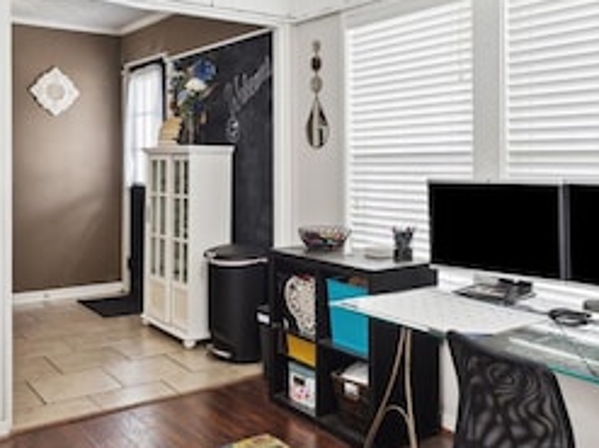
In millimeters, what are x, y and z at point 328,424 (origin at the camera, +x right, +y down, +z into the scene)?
(143, 990, 3442)

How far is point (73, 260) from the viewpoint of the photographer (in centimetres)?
660

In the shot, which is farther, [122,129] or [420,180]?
[122,129]

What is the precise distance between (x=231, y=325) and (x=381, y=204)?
145cm

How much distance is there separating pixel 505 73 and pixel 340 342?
4.94ft

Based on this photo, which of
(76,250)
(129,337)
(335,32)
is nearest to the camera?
(335,32)

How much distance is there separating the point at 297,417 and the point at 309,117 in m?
1.78

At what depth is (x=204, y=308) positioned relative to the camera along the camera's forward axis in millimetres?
4898

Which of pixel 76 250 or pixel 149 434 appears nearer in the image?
pixel 149 434

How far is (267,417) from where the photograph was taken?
3.61 m

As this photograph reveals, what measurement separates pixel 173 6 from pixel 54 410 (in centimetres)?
233

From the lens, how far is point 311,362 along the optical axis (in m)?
3.55

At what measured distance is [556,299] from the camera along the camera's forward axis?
9.13 ft

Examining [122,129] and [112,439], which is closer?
[112,439]

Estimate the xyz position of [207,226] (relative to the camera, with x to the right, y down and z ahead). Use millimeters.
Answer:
(-675, 4, 4932)

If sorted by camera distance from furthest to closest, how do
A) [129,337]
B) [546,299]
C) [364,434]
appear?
[129,337], [364,434], [546,299]

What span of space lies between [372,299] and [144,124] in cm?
423

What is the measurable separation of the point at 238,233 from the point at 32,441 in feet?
6.94

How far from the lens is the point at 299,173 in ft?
14.3

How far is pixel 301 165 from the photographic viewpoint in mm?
4327

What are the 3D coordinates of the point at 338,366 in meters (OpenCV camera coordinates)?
(0.20, 0.73, 3.55)

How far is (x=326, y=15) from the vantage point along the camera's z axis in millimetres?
4034

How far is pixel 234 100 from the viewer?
4957 mm
